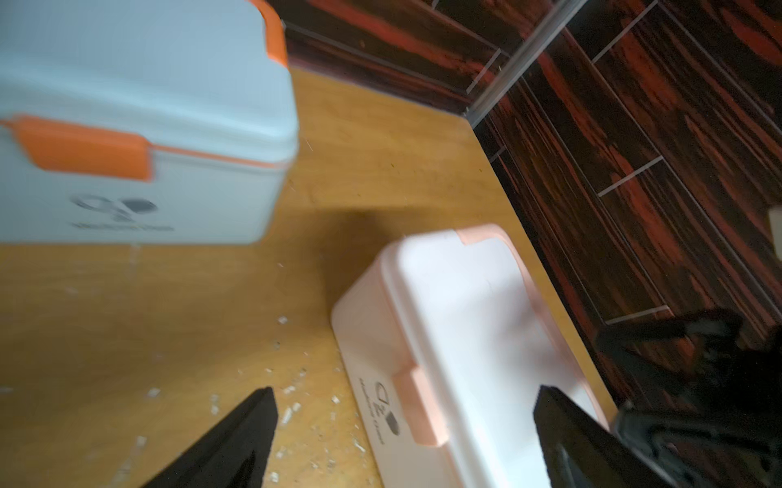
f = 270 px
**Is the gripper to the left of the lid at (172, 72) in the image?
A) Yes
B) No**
B)

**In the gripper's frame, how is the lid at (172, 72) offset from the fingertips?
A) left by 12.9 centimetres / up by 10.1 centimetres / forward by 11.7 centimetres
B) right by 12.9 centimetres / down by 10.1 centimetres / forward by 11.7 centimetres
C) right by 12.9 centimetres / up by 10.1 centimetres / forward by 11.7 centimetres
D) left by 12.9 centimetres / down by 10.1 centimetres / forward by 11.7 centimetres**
A)

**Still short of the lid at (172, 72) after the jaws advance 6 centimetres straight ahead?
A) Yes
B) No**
A)

